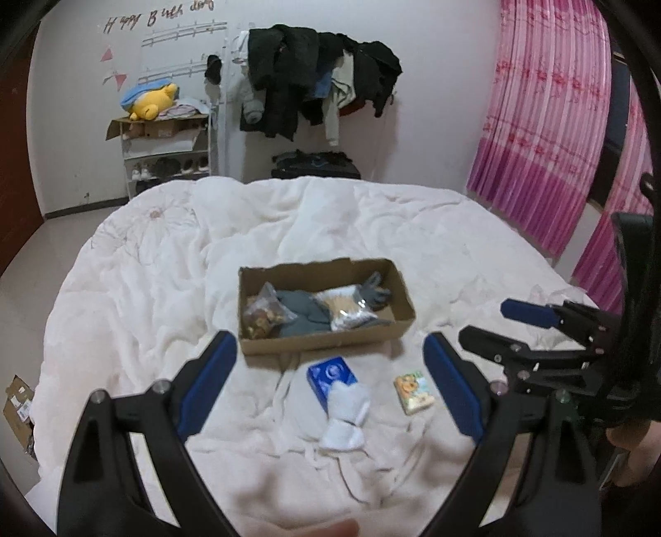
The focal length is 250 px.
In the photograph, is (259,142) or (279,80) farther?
(259,142)

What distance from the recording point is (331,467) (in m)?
0.242

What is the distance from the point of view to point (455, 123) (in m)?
2.122

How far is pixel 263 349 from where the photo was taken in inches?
13.50

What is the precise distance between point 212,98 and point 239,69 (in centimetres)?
35.1

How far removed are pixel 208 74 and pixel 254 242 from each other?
5.361 feet

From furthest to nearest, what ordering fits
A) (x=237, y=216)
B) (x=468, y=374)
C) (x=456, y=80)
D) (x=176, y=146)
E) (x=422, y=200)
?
(x=456, y=80) → (x=176, y=146) → (x=422, y=200) → (x=237, y=216) → (x=468, y=374)

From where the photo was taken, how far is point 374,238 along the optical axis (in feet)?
2.412

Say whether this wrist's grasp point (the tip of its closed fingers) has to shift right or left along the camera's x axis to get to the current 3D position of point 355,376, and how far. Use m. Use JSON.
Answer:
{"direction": "right", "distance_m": 0.042}

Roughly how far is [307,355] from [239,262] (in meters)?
0.257

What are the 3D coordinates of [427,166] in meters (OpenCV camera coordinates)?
(1.074, -1.106, 2.406)

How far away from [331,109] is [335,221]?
4.655ft

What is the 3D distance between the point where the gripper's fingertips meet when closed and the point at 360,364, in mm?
268

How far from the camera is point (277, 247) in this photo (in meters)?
0.621

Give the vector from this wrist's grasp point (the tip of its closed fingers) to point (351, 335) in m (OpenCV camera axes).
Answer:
(0.034, 0.060, 0.221)

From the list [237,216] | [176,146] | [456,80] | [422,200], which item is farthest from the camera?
[456,80]

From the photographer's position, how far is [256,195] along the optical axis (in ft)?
2.383

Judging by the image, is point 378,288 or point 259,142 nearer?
point 378,288

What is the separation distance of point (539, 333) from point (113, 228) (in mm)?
1229

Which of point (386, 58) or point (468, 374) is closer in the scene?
point (468, 374)

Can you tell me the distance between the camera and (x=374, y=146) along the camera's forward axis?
7.024 feet

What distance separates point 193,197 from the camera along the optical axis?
70.2cm

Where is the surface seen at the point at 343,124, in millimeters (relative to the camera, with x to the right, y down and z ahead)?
(134, -1254, 1942)

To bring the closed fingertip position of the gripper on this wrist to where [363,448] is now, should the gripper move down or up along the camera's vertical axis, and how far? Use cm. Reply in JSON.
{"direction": "down", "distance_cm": 19.2}

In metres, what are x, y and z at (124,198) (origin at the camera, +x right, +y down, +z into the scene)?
(-1.753, -0.609, 1.601)

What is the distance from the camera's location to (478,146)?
7.716 ft

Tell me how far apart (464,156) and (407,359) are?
287.7 cm
